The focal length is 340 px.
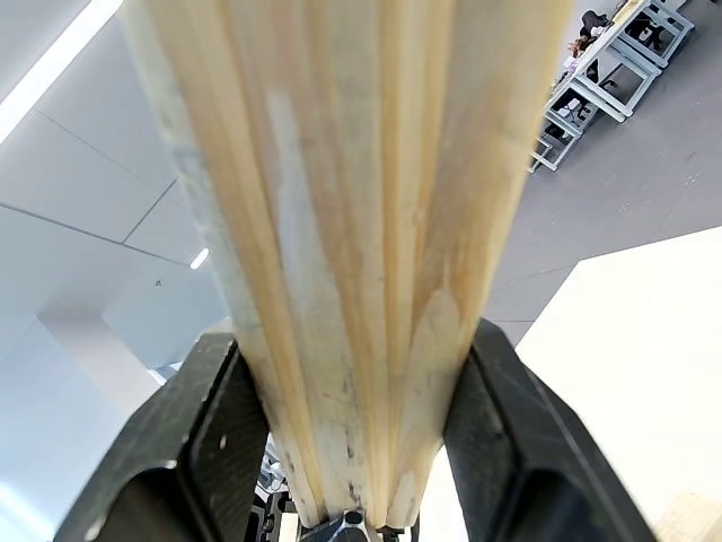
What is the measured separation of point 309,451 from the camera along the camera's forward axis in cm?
8.4

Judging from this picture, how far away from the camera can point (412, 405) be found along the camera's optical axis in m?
0.073

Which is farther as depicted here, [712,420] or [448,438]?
[712,420]

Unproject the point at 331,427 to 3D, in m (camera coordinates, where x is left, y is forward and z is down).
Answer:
(0.006, 0.077, 0.030)

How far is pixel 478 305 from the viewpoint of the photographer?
61mm

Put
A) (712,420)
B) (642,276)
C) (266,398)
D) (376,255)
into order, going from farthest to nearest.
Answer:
(642,276), (712,420), (266,398), (376,255)

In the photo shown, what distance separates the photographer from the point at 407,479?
9.2 cm

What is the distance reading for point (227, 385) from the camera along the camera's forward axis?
6.4 cm

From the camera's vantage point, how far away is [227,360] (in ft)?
0.222

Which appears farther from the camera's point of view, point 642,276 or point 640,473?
point 642,276

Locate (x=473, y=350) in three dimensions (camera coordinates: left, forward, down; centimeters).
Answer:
(-2.3, 6.8, 1.1)

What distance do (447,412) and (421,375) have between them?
1.7 centimetres

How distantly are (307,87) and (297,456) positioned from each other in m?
0.082

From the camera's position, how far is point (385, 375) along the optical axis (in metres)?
0.067

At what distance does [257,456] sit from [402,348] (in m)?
0.045

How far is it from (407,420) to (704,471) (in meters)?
0.348

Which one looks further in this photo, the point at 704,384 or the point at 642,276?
the point at 642,276

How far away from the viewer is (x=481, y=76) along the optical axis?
0.136 ft

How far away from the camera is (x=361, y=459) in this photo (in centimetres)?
8.4

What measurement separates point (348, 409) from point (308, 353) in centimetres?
1.7

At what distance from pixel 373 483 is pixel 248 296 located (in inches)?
2.50

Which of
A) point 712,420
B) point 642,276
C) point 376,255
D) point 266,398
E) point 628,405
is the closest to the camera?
point 376,255

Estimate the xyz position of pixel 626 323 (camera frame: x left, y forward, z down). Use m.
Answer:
(-0.362, 0.460, 0.040)
